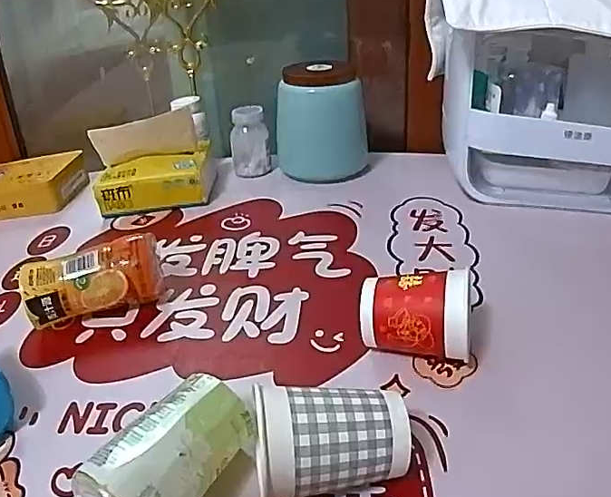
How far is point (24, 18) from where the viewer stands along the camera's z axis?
27.90 inches

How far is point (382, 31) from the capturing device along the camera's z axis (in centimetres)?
71.0

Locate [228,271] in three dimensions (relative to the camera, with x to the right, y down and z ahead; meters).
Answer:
(-0.072, 0.021, 0.525)

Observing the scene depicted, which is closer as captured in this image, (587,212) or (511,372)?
(511,372)

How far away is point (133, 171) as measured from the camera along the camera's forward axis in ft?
2.090

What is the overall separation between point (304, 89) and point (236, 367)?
0.350m

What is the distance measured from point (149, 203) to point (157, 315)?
206mm

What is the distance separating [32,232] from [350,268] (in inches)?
16.60

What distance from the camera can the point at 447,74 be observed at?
2.039 feet

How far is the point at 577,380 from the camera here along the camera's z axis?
0.375m

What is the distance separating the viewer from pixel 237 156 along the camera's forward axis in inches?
27.69

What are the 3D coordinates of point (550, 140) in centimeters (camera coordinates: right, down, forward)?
(24.9, -12.5, 53.6)

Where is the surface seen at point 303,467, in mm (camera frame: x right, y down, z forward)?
(-2, 114, 274)

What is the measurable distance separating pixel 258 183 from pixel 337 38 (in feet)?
0.783

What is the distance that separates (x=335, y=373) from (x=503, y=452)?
0.135m

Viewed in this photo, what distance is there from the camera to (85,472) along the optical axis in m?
0.262

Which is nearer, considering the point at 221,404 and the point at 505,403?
the point at 221,404

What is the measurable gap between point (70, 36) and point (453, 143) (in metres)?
0.562

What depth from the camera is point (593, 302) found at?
45.5 cm

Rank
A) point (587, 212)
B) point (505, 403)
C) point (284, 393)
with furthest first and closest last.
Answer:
point (587, 212)
point (505, 403)
point (284, 393)

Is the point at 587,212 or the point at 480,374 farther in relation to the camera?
the point at 587,212

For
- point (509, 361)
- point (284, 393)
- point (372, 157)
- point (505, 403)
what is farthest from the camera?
point (372, 157)

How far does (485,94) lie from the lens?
0.547 m
